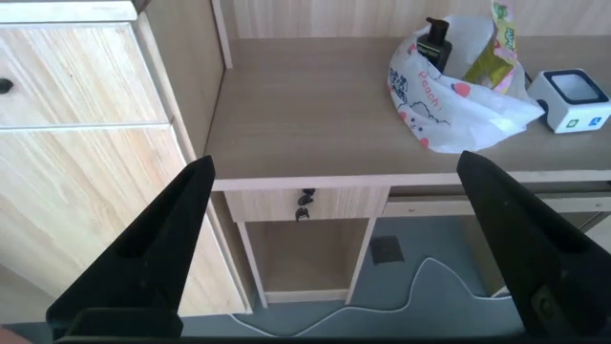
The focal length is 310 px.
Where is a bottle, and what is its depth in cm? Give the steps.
Location: (433, 46)
Edges: (419, 37), (451, 50)
Apparent size = √((451 − 419)² + (50 − 37)²) = 35 px
Real size ≈ 6.1 cm
Depth = focal length × real size / apparent size = 310 × 6.1 / 35 = 54.0 cm
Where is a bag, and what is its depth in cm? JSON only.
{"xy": [461, 118], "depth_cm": 47.4}
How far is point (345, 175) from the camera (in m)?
0.479
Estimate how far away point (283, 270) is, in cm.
94.5
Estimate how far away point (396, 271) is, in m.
1.054
